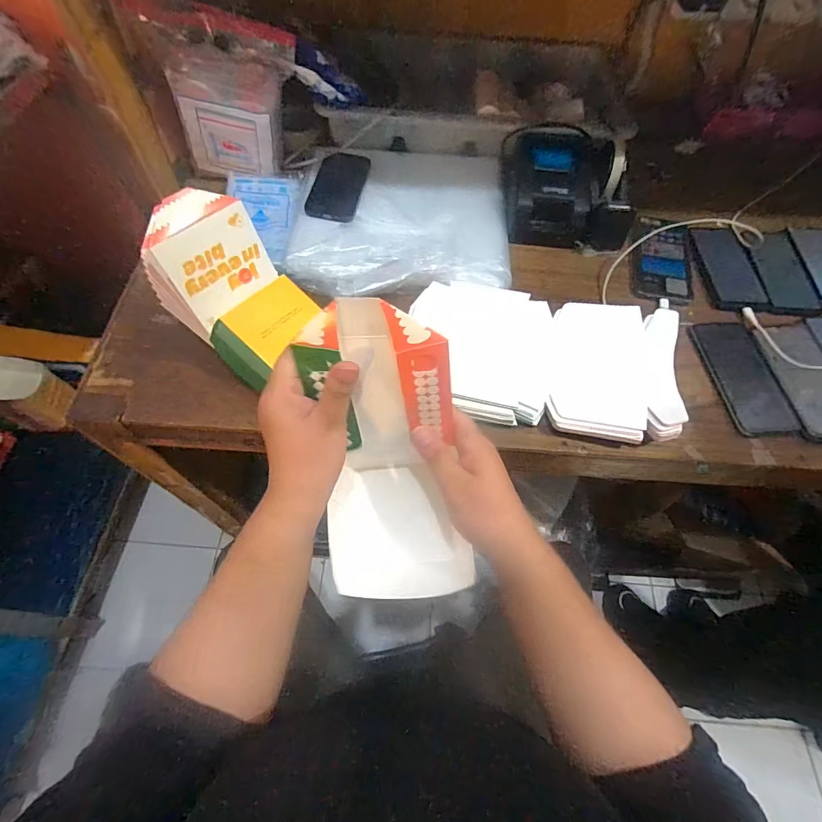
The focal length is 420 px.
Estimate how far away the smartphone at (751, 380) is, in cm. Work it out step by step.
Opposite edges: (712, 323), (772, 436)
True size parallel to the image plane ≈ 15.5 cm
Size in the image = √((772 - 712)² + (436 - 323)²) = 128 px
Distance from the camera = focal length · true size / size in the image = 420 · 15.5 / 128 = 50.9 cm
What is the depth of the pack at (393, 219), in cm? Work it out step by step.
Opposite edges: (286, 252), (508, 242)
True size parallel to the image plane ≈ 32.2 cm
Size in the image = √((508 - 286)² + (252 - 242)²) = 222 px
Distance from the camera = focal length · true size / size in the image = 420 · 32.2 / 222 = 60.9 cm
